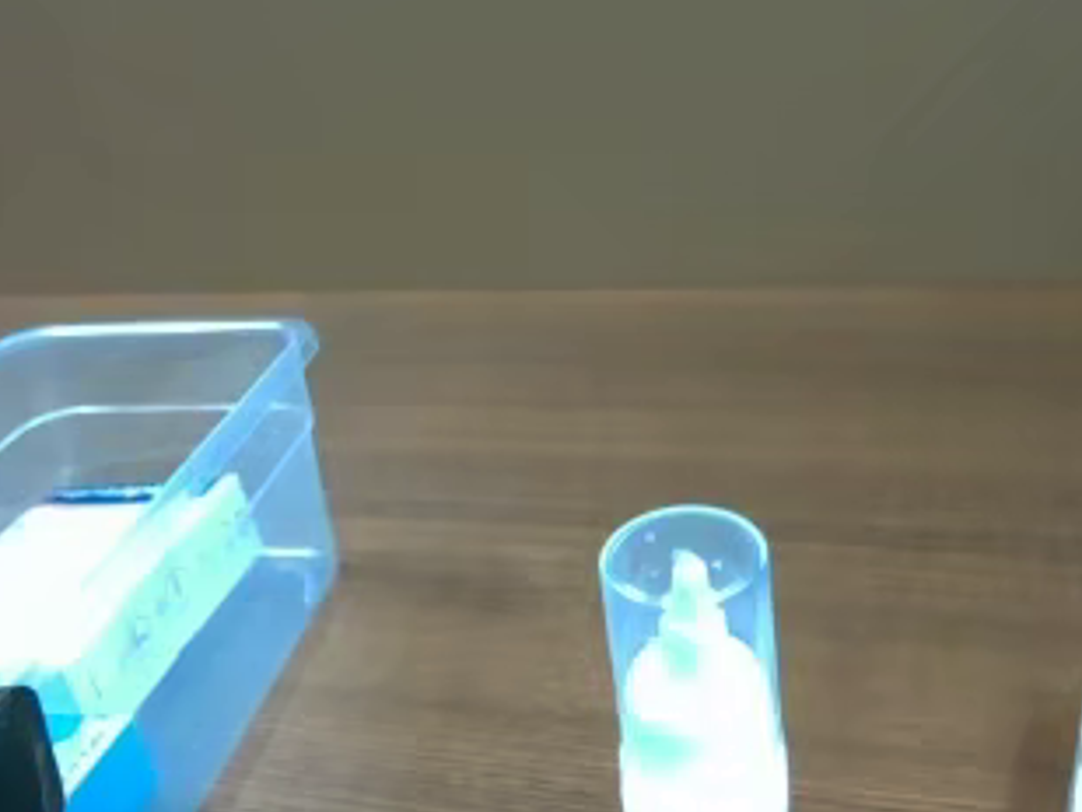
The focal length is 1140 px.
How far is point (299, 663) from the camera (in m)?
0.384
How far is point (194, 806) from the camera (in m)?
0.330
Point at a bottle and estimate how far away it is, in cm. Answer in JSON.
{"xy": [684, 558], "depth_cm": 19.3}
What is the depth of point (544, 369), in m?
0.562
